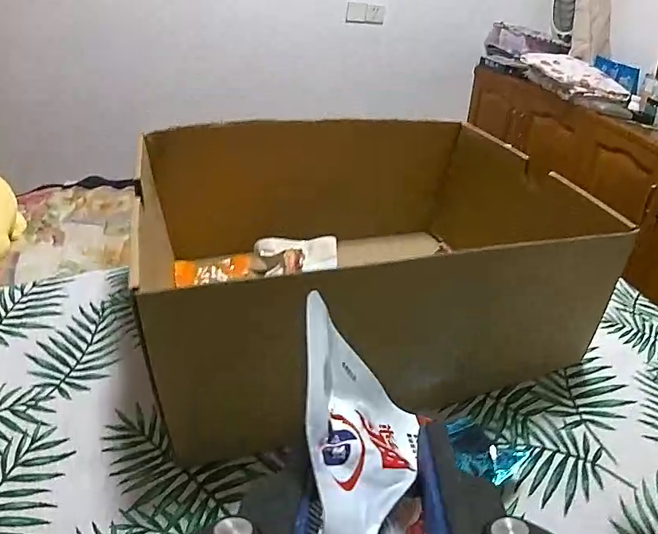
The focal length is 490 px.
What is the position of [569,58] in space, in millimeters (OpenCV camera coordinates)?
(996, -917, 1772)

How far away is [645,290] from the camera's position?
140.2 cm

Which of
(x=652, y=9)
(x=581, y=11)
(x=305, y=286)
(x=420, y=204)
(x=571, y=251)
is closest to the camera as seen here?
(x=305, y=286)

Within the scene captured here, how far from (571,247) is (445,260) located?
0.090m

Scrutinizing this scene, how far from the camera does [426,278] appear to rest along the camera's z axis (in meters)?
0.230

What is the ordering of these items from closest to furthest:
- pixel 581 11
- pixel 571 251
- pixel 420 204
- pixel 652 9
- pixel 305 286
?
pixel 305 286 < pixel 571 251 < pixel 420 204 < pixel 652 9 < pixel 581 11

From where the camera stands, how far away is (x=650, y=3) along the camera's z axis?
1.511 meters

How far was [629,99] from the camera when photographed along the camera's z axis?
5.111 feet

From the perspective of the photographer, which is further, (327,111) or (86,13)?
(327,111)

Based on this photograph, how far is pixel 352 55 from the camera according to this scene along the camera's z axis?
198.9 cm

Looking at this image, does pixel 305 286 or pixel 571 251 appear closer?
pixel 305 286

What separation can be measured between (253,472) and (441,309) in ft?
0.451

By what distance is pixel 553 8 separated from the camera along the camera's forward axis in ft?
6.804

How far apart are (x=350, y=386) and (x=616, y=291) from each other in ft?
1.437

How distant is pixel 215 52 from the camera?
1801 millimetres

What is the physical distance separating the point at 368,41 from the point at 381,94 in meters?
0.260

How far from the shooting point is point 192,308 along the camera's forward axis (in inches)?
7.73

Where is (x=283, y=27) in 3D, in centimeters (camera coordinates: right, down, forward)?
(-20.1, -98.3, 183.5)

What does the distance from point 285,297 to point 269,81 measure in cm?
192.0

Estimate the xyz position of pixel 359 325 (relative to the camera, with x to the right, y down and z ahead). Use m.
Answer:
(0.015, 0.028, 0.233)

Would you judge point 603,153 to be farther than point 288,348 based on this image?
Yes

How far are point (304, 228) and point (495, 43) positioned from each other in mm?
2037

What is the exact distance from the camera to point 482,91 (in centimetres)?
216.3
